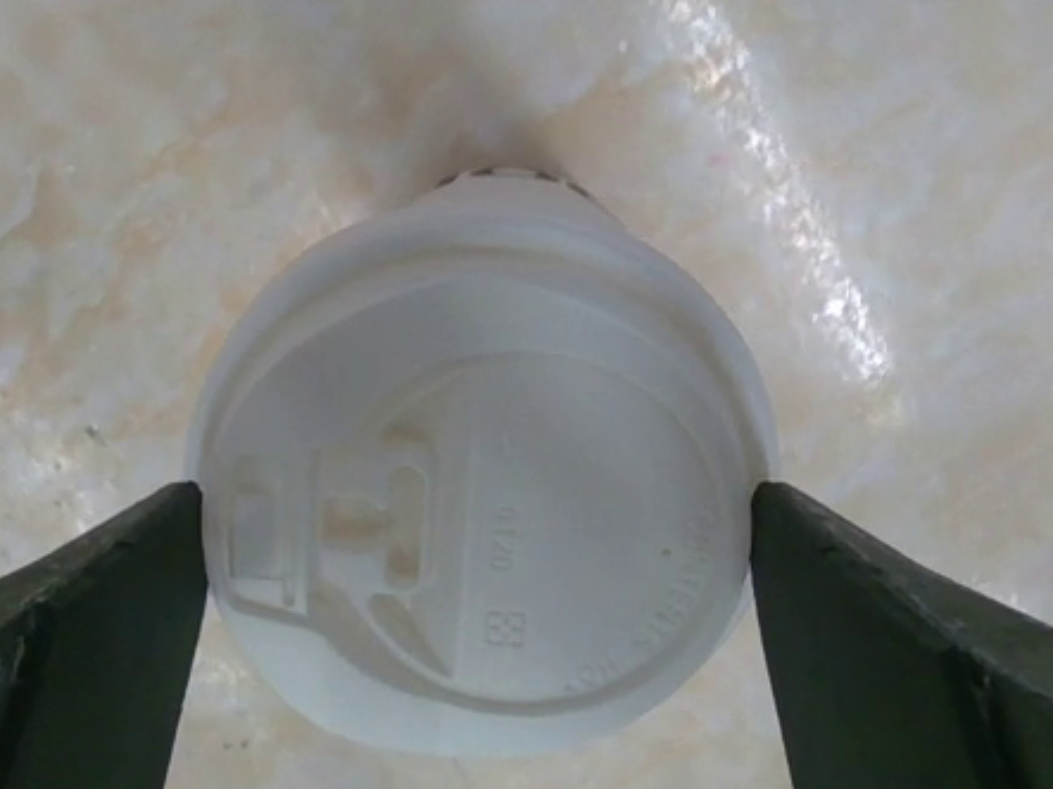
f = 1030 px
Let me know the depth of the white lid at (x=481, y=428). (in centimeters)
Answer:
The camera is 13.7 centimeters from the white lid at (x=481, y=428).
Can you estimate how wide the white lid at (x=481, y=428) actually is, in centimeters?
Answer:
Around 8.2 centimeters, I'd say.
